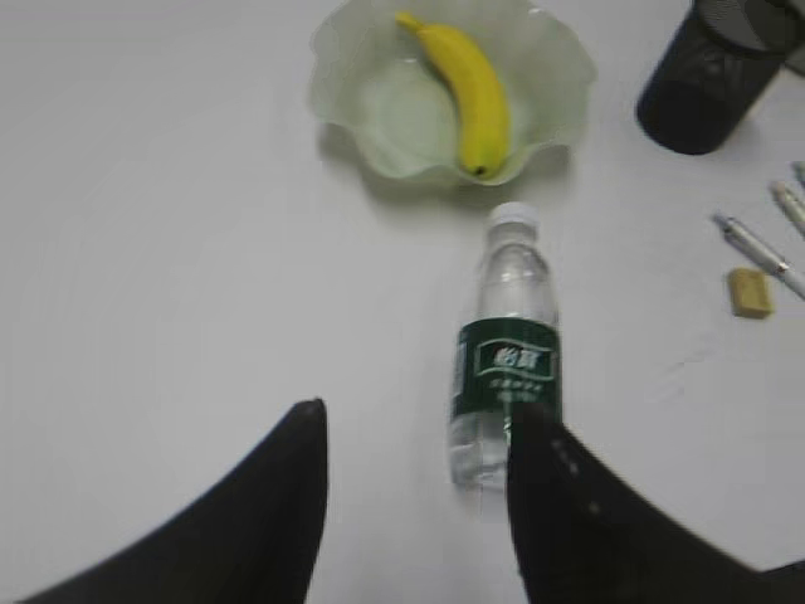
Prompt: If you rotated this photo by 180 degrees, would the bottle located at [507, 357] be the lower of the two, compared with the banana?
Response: no

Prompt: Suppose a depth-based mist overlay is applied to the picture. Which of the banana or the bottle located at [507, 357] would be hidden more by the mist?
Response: the banana

